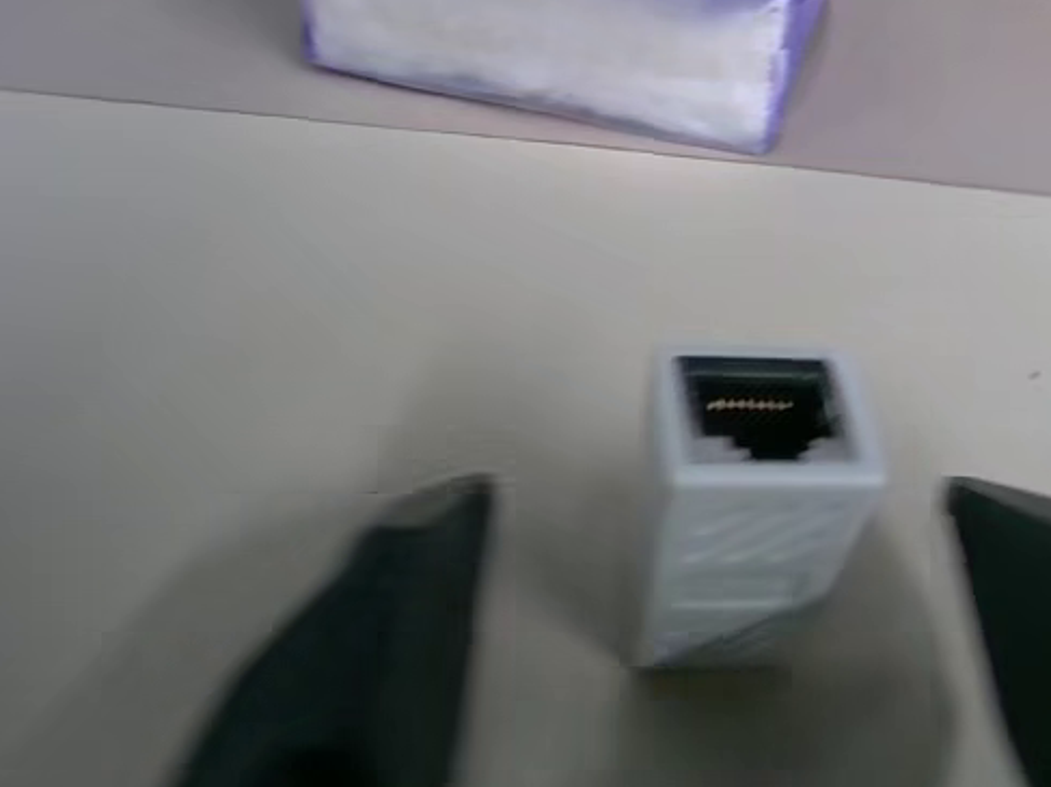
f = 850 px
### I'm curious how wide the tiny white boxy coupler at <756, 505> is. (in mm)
My estimate is 21 millimetres.

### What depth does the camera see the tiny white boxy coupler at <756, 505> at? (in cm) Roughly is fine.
Approximately 8 centimetres.

